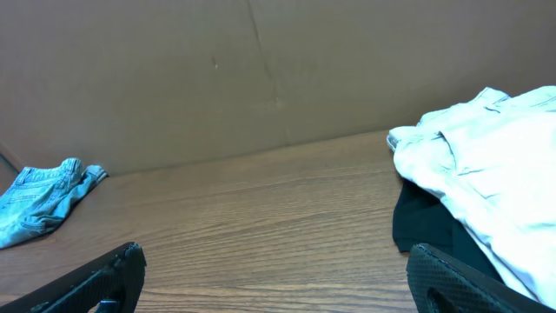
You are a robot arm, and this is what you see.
the black cloth located at [426, 224] offset from gripper (L/R):
Right 6.7 inches.
